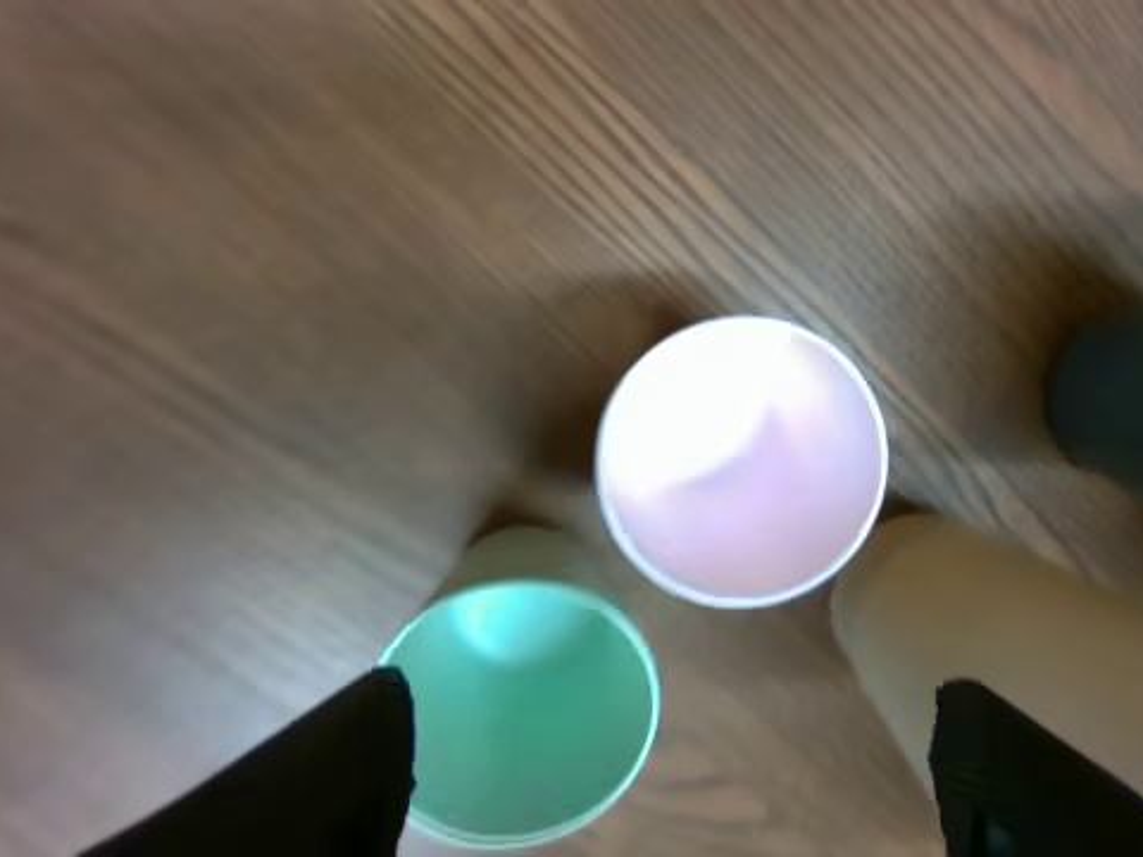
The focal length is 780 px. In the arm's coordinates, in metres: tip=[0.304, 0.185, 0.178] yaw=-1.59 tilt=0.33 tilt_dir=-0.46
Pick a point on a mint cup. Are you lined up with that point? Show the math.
Mint cup: pixel (522, 715)
Going straight down, the gripper lands at: (615, 492)
Offset right in the image ≈ -0.028 m
Offset up in the image ≈ -0.089 m
Image right, in the arm's axes = (cos(yaw), sin(yaw)) = (cos(-1.59), sin(-1.59)) = (-0.019, -1.000)
Image up, in the arm's axes = (-sin(yaw), cos(yaw)) = (1.000, -0.019)
Move = offset right * image right + offset up * image up = -0.028 * (-0.019, -1.000) + (-0.089) * (1.000, -0.019) = (-0.088, 0.030) m
Goal = tip + move = (0.304, 0.185) + (-0.088, 0.030) = (0.216, 0.215) m
Length of the move = sqrt((-0.088)^2 + 0.030^2) = 0.093 m
Lined up (within 0.02 m)? 0.093 >= 0.02, so no
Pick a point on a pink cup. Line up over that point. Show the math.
Pink cup: pixel (744, 460)
Going straight down, the gripper lands at: (615, 492)
Offset right in the image ≈ 0.049 m
Offset up in the image ≈ -0.005 m (measured parallel to the ground, though from here the point appears above the landing spot)
Image right, in the arm's axes = (cos(yaw), sin(yaw)) = (cos(-1.59), sin(-1.59)) = (-0.019, -1.000)
Image up, in the arm's axes = (-sin(yaw), cos(yaw)) = (1.000, -0.019)
Move = offset right * image right + offset up * image up = 0.049 * (-0.019, -1.000) + (-0.005) * (1.000, -0.019) = (-0.006, -0.049) m
Goal = tip + move = (0.304, 0.185) + (-0.006, -0.049) = (0.298, 0.136) m
Length of the move = sqrt((-0.006)^2 + (-0.049)^2) = 0.049 m
Lined up already (within 0.02 m)? 0.049 >= 0.02, so no
